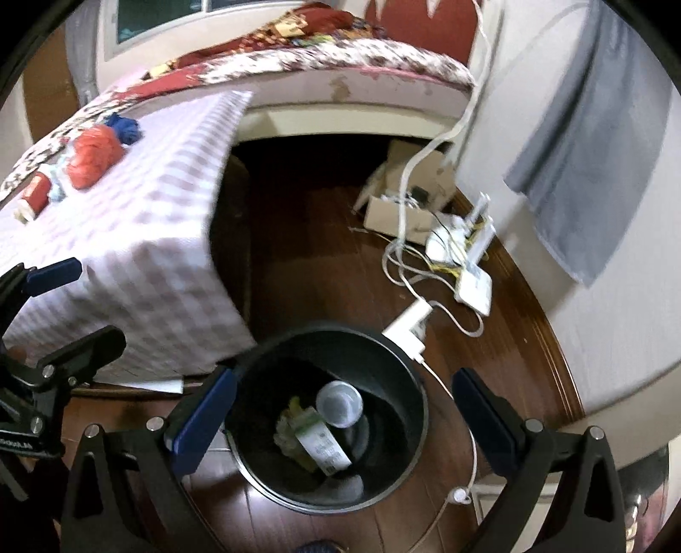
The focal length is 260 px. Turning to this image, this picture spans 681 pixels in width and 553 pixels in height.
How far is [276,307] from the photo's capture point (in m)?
0.609

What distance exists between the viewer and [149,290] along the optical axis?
0.560 feet

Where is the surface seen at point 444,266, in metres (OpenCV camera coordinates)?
(0.291, -0.079, 0.707)

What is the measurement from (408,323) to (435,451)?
28.3cm

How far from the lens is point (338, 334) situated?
336 millimetres

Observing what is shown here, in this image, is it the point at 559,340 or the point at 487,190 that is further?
the point at 487,190

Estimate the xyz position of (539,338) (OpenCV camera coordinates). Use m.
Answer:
(0.548, 0.126, 0.574)

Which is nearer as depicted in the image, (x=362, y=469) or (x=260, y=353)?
(x=260, y=353)

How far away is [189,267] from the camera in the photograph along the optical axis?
0.163 meters

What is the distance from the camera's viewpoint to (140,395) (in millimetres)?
438

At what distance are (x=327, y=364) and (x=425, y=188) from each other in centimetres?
74.3

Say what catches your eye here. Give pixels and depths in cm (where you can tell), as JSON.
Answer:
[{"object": "charger", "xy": [409, 327], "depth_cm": 53.7}, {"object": "grey towel", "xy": [595, 162]}, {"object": "silver can", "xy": [339, 403], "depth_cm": 46.9}, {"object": "orange crumpled bag", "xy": [93, 158]}, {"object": "blue scrap", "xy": [125, 127]}, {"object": "green-white carton", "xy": [317, 443], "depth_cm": 37.9}]

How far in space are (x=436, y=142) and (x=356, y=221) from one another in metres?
0.419

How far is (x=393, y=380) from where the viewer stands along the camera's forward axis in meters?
0.349

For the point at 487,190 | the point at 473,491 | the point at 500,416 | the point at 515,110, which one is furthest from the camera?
the point at 487,190

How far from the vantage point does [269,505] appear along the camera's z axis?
1.184 ft

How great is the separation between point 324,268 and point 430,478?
0.567m

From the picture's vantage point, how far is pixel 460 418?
0.482 metres
